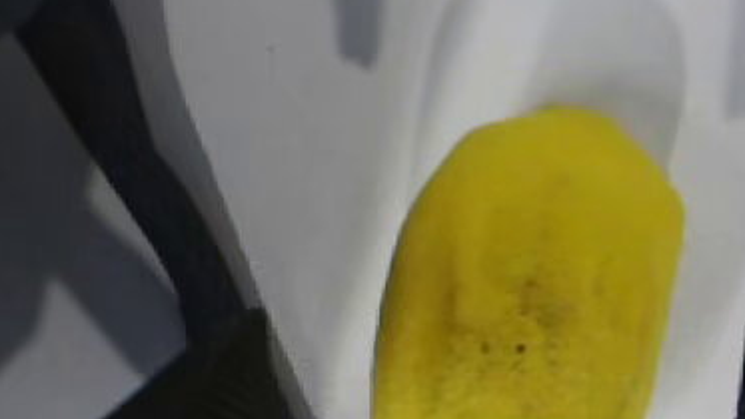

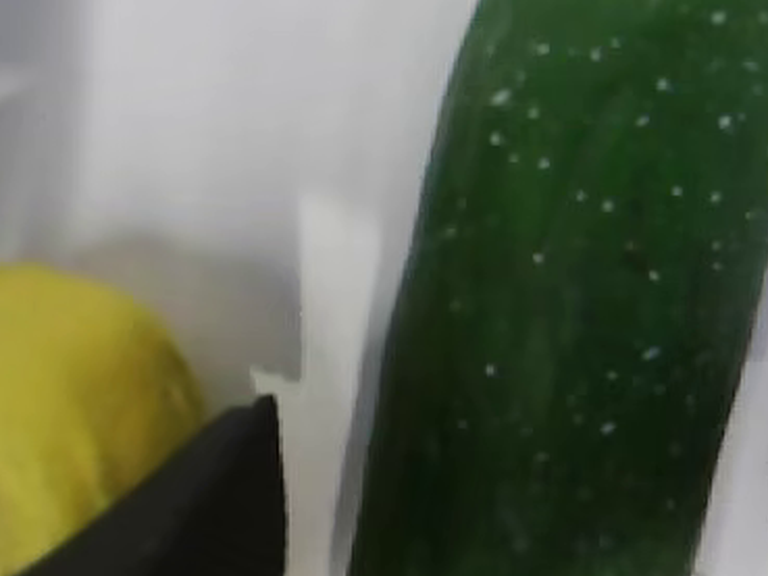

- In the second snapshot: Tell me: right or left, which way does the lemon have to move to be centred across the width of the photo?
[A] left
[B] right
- B
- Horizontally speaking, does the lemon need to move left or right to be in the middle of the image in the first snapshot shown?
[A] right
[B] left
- B
